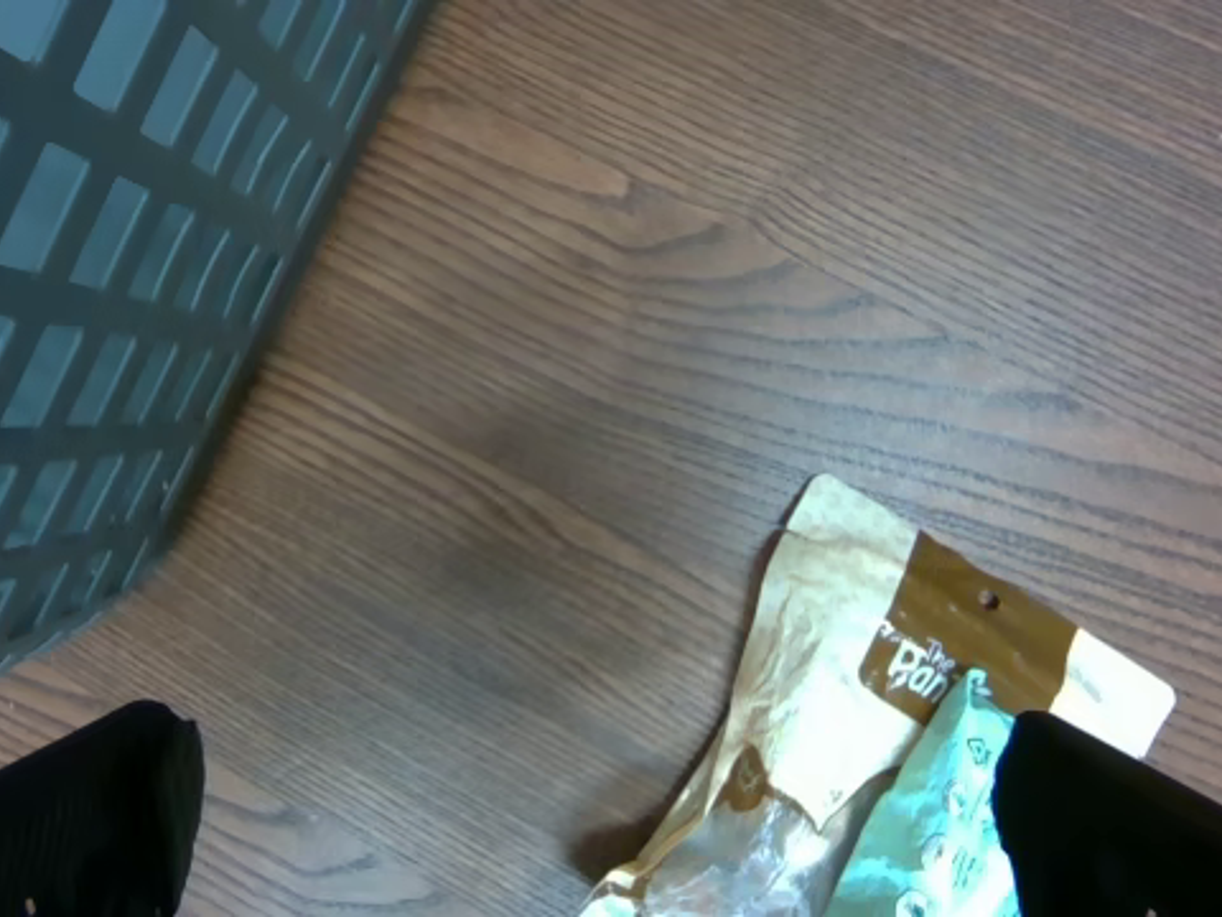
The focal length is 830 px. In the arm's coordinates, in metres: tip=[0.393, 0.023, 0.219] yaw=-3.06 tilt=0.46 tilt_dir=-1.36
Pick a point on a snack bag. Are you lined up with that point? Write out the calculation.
Snack bag: pixel (882, 615)
Where the gripper would land: (621, 549)
Gap right in the image ≈ 0.092 m
Gap up in the image ≈ -0.019 m
Image right, in the arm's axes = (cos(yaw), sin(yaw)) = (cos(-3.06), sin(-3.06)) = (-0.997, -0.082)
Image up, in the arm's axes = (-sin(yaw), cos(yaw)) = (0.082, -0.997)
Move = gap right · image right + gap up · image up = 0.092 · (-0.997, -0.082) + (-0.019) · (0.082, -0.997) = (-0.093, 0.011) m
Target = tip + move = (0.393, 0.023) + (-0.093, 0.011) = (0.300, 0.034) m
Distance to move = √((-0.093)² + 0.011²) = 0.094 m
Lined up (within 0.02 m)? 0.094 ≥ 0.02, so no
